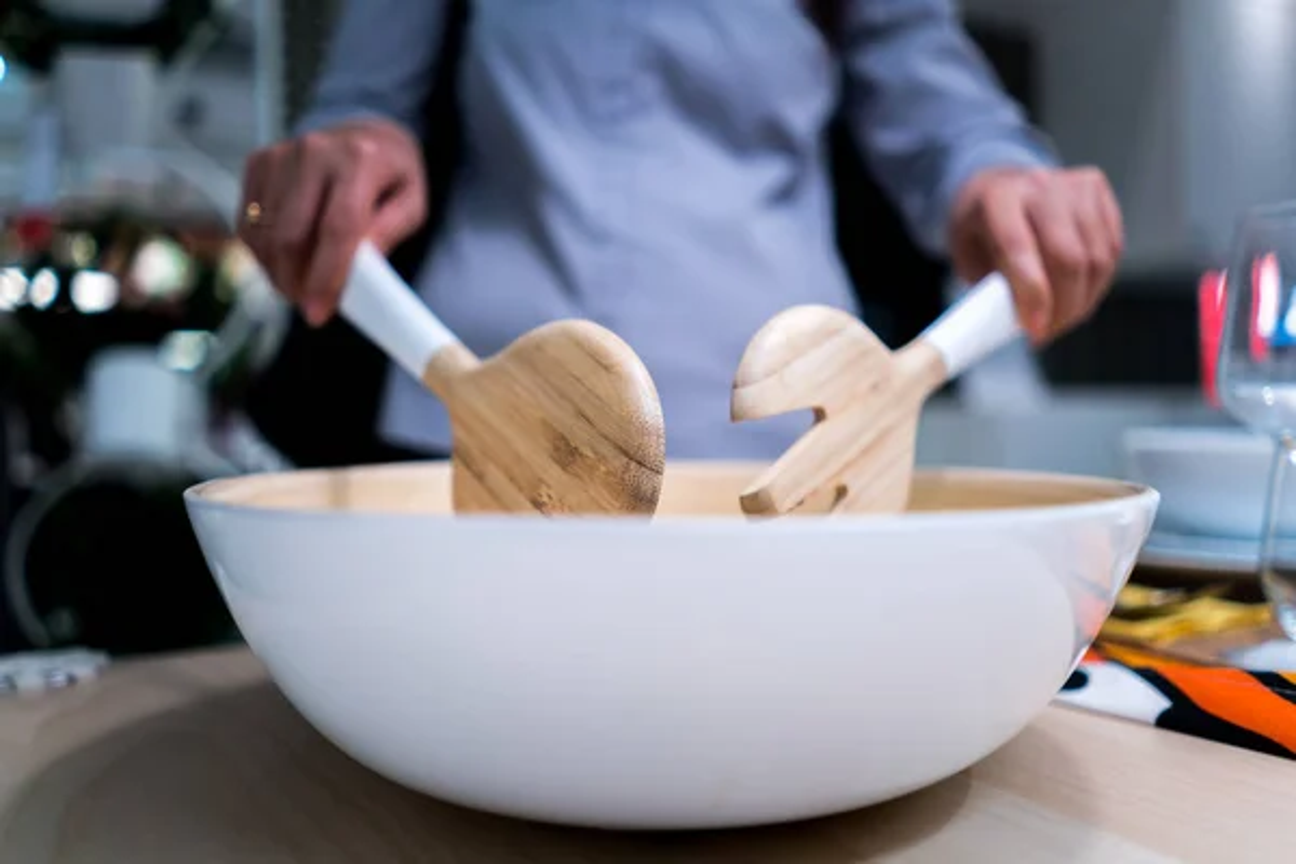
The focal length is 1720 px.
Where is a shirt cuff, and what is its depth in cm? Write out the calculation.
Position in the image: (970, 169)
Endpoints: (919, 238), (1042, 135)
Size in the image = √((1042 − 919)² + (238 − 135)²) = 160 px
True size ≈ 10.0 cm
Depth = focal length × true size / size in the image = 1720 × 10.0 / 160 = 107.5 cm
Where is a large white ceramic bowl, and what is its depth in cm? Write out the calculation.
Position in the image: (668, 633)
Endpoints: (247, 633), (1089, 640)
Size in the image = √((1089 − 247)² + (640 − 633)²) = 842 px
True size ≈ 28.0 cm
Depth = focal length × true size / size in the image = 1720 × 28.0 / 842 = 57.2 cm
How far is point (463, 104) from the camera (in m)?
1.14
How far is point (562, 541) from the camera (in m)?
0.55
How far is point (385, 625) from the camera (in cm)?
57.1
